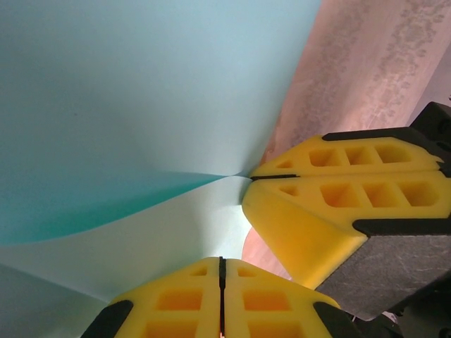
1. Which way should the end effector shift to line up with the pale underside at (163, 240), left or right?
left
